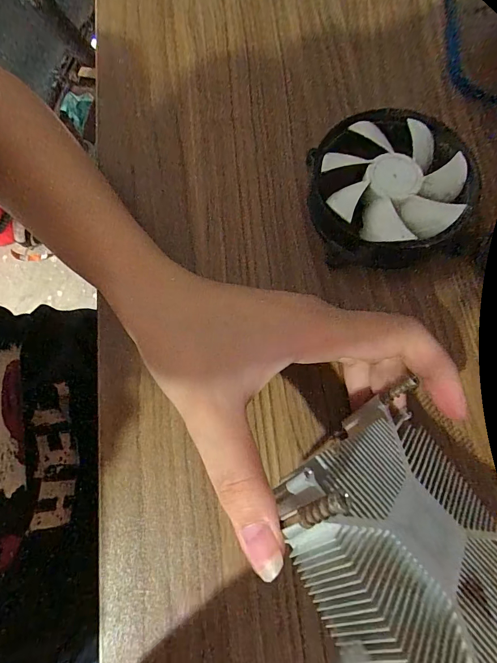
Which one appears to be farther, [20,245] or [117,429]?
[20,245]

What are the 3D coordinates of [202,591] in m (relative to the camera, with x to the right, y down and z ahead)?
(-0.022, 0.126, 0.173)

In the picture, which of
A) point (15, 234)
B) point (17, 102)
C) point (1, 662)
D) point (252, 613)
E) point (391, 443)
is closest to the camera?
point (391, 443)

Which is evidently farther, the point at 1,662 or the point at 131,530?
the point at 1,662

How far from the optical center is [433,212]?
203mm

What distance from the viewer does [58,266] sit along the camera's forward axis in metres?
1.08

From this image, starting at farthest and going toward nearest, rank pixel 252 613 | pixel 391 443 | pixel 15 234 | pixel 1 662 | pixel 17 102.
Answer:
1. pixel 15 234
2. pixel 1 662
3. pixel 17 102
4. pixel 252 613
5. pixel 391 443

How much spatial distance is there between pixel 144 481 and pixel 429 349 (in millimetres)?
152

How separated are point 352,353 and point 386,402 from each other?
3.8 cm

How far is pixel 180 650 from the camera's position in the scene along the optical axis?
16.7 cm

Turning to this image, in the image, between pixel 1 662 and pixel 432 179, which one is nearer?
pixel 432 179

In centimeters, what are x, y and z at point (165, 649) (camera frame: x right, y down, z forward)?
(-3.9, 14.8, 16.7)

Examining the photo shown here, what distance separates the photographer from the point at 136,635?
16.8 centimetres

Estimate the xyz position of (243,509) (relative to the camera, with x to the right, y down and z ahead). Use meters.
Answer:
(-0.002, 0.057, 0.115)

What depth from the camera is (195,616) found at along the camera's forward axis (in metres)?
0.17

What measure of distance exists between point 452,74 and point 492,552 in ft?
0.96

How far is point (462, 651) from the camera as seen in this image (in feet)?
0.35

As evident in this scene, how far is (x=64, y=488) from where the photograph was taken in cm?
29.4

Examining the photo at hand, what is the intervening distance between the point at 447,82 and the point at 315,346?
24.8 centimetres

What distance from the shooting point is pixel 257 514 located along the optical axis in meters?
0.11

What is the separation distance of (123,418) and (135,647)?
105mm

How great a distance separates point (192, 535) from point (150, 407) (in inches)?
2.70

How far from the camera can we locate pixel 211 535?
179 mm
